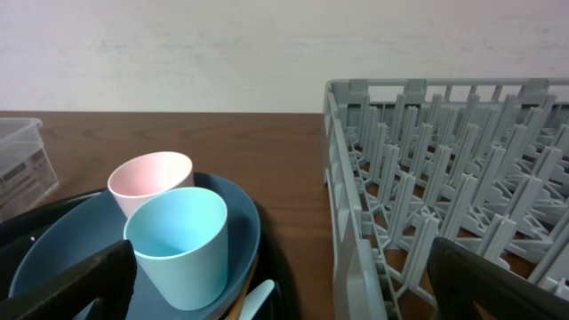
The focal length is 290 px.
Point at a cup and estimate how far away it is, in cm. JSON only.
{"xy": [176, 226], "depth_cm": 25.4}
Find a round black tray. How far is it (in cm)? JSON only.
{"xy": [24, 228], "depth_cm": 32.5}
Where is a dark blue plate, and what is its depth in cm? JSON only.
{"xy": [85, 231], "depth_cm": 29.1}
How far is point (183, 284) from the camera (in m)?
0.21
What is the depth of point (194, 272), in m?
0.21
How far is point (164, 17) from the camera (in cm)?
54.1
